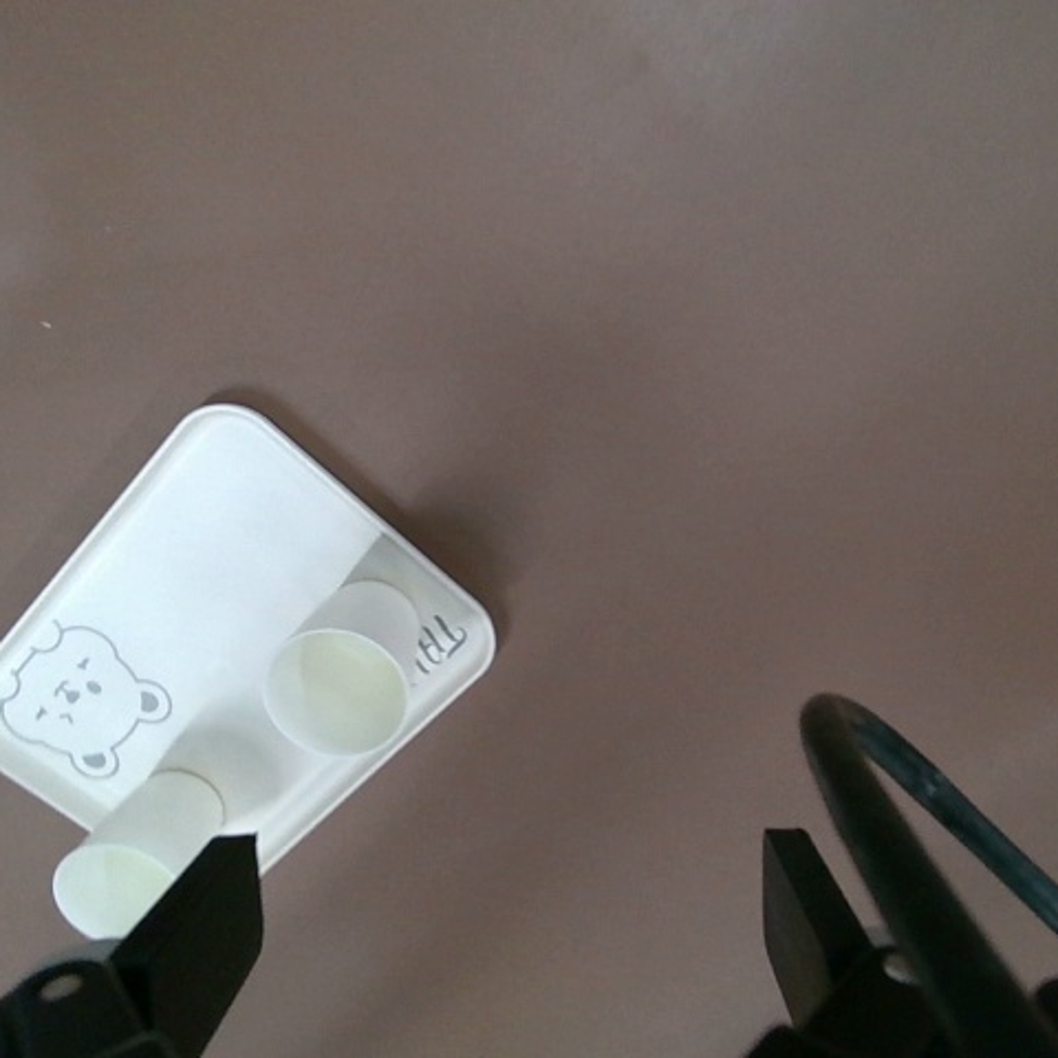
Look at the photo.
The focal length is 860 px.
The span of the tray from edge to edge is 22.2cm.
